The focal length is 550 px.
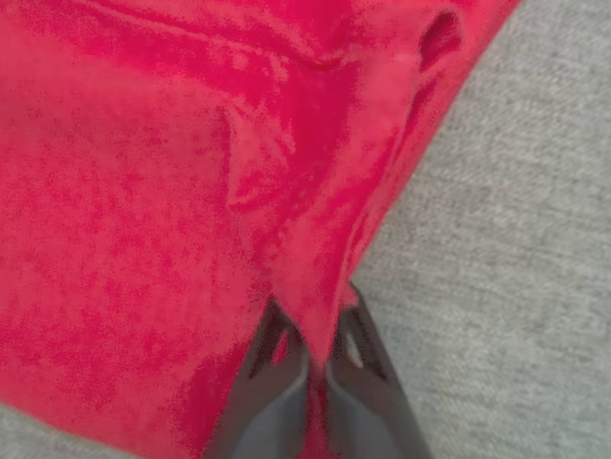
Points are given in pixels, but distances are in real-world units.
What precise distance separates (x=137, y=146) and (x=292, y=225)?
1.45 inches

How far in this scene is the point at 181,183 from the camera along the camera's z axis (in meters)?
0.105

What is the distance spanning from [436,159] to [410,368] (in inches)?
1.51

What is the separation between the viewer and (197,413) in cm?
10.1

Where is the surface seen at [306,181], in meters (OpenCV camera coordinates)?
(0.000, -0.008, 0.096)

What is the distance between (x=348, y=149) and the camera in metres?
0.089

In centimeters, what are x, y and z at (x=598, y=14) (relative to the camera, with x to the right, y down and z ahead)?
(5.4, -3.9, 10.2)

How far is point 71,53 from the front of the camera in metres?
0.108

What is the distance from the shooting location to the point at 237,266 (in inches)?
4.02

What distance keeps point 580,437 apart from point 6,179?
11.9 centimetres

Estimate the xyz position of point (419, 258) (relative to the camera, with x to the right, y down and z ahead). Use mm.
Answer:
(21, 5, 101)

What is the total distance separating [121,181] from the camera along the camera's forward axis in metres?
0.107

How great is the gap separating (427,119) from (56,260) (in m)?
0.075

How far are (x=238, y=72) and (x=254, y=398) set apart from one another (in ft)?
0.197

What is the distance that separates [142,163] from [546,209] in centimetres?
7.5

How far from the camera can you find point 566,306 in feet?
0.322

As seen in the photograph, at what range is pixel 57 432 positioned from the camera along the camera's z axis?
0.108m

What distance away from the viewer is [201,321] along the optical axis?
0.102 meters
